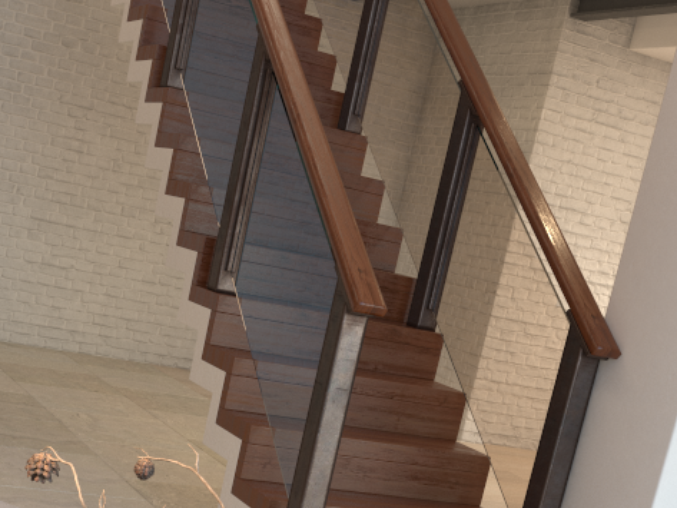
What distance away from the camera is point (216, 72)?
515cm

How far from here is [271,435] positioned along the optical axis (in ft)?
13.8

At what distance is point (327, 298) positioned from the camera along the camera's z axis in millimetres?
3976

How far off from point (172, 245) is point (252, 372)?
912 millimetres

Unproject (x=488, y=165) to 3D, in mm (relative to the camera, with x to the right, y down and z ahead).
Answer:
(566, -323, 4957)

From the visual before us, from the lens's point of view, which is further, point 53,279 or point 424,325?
point 53,279

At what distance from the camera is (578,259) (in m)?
9.02

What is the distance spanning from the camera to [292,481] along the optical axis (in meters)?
3.87

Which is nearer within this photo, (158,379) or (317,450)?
(317,450)

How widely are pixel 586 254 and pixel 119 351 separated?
3.41 m

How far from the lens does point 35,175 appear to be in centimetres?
875

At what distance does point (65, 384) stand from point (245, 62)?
10.7ft

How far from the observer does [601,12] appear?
844cm

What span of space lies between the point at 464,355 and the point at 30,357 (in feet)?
14.2

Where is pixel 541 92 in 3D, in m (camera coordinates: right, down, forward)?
(1.34, -1.04, 8.78)

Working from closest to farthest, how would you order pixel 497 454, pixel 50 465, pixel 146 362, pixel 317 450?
pixel 50 465, pixel 317 450, pixel 497 454, pixel 146 362

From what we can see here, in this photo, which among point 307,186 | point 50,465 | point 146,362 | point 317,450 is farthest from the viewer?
point 146,362

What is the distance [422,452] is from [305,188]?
1.05 meters

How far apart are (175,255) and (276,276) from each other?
0.89m

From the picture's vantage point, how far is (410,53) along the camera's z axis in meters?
5.66

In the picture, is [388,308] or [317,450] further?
[388,308]

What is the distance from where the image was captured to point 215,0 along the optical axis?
17.4ft

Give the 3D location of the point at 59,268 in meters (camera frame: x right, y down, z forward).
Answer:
(-1.99, 0.10, 8.90)
